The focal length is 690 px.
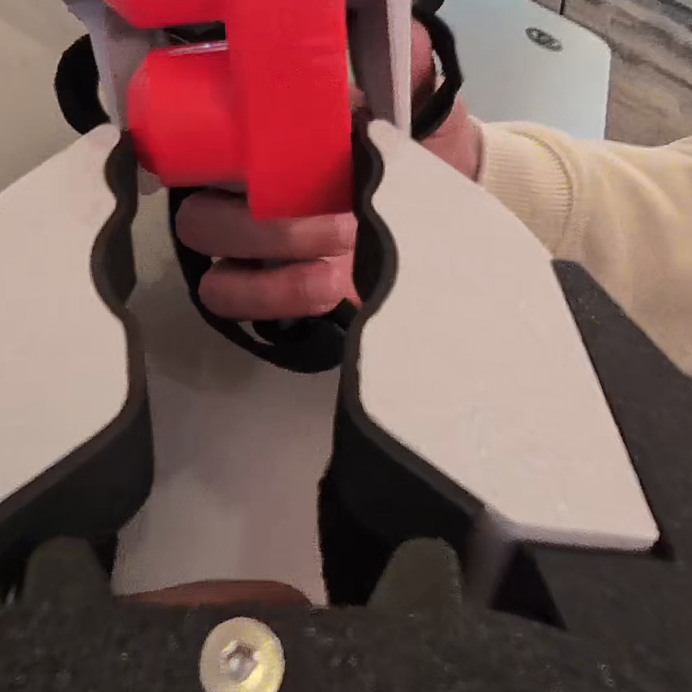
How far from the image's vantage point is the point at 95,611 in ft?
0.183

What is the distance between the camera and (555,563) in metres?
0.068

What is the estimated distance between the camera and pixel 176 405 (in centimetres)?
25.7

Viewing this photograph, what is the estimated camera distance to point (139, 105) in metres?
0.110

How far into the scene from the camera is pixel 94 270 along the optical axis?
87mm

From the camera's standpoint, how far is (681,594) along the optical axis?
68 mm

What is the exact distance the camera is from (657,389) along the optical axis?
0.083 meters

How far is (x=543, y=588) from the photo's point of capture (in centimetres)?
6.7

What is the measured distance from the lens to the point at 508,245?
0.320 feet
